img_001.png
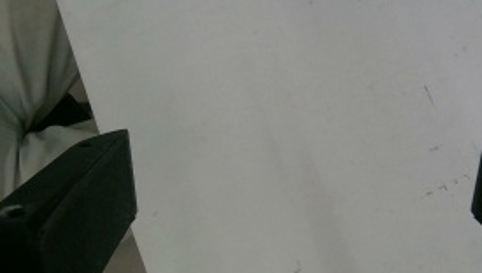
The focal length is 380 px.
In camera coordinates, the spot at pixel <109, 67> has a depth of 30.3 cm.
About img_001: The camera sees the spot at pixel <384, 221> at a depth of 26.1 cm.
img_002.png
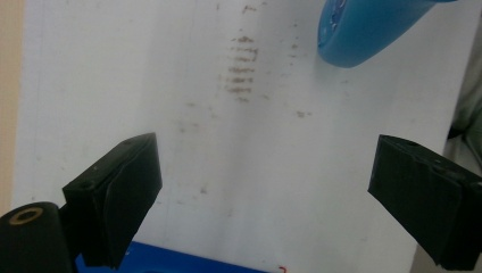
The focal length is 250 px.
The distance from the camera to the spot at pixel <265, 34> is 27.2 cm.
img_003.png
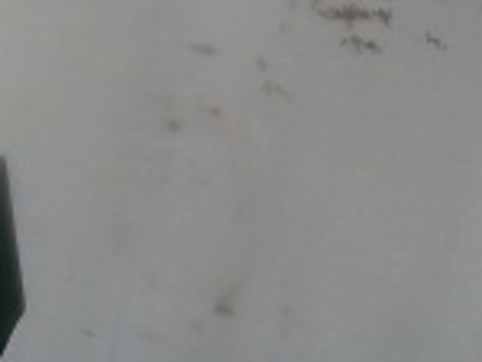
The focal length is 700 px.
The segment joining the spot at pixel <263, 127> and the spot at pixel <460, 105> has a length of 7.4 cm.
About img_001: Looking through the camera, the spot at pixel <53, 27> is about 48.0 cm away.
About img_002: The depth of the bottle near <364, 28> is 14.3 cm.
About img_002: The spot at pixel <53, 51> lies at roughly 29.1 cm from the camera.
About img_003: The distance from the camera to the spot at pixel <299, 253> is 27.7 cm.
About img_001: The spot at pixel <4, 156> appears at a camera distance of 42.9 cm.
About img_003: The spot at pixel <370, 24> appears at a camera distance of 26.0 cm.
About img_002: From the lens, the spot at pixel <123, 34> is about 28.3 cm away.
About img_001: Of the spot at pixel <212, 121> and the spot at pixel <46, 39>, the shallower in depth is the spot at pixel <212, 121>.
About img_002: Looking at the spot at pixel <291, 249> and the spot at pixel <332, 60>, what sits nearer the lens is the spot at pixel <332, 60>.
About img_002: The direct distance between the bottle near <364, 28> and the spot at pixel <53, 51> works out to 33.2 cm.
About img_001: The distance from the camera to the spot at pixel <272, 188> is 27.4 cm.
